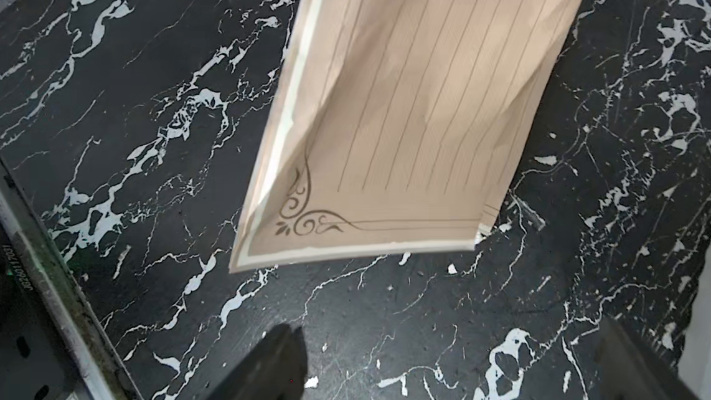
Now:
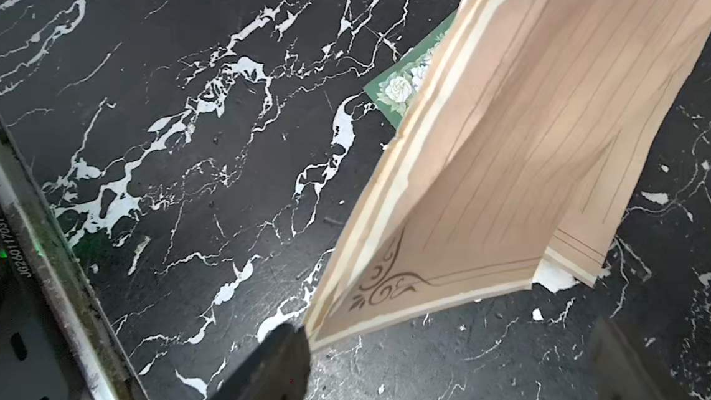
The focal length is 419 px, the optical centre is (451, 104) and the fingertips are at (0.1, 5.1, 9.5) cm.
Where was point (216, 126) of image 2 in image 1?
[183, 147]
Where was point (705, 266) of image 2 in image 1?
[589, 212]
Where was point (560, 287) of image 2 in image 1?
[470, 244]
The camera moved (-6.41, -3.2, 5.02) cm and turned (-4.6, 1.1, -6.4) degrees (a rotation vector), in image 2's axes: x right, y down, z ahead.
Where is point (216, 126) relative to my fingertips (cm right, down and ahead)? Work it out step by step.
Same point in image 1: (183, 147)
Lens distortion: small
Corrected for the turn = (183, 147) rotated by (4.6, -1.1, 6.4) degrees = (171, 83)
Parallax in x = 171 − 216 = -45 px
Pixels from centre = 171 − 451 = -280 px
Depth = (focal length × move right − pixels from centre × move ahead) ÷ parallax = (419 × (-6.41) − (-280) × 5.02) ÷ (-45) = (-2685.79 − (-1405.6)) ÷ (-45) = -1280.19 ÷ (-45) = 28.4 cm
Right of the camera ≈ -15.9 cm
Down from the camera ≈ 1.3 cm
From the fingertips = (right, down, depth) − fingertips = (-15.9, 1.3, 28.4) − (0.1, 5.1, 9.5) = (-16.0, -3.8, 18.9) cm
Between the fingers? no
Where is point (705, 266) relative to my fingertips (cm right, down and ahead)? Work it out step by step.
Same point in image 1: (589, 212)
Lens distortion: small
Corrected for the turn = (589, 212) rotated by (4.6, -1.1, 6.4) degrees = (567, 190)
Parallax in x = 567 − 705 = -138 px
Pixels from centre = 567 − 451 = 116 px
Depth = (focal length × move right − pixels from centre × move ahead) ÷ parallax = (419 × (-6.41) − 116 × 5.02) ÷ (-138) = (-2685.79 − 582.32) ÷ (-138) = -3268.11 ÷ (-138) = 23.7 cm
Right of the camera ≈ 14.4 cm
Down from the camera ≈ 8.6 cm
From the fingertips = (right, down, depth) − fingertips = (14.4, 8.6, 23.7) − (0.1, 5.1, 9.5) = (14.3, 3.5, 14.2) cm
Between the fingers? no
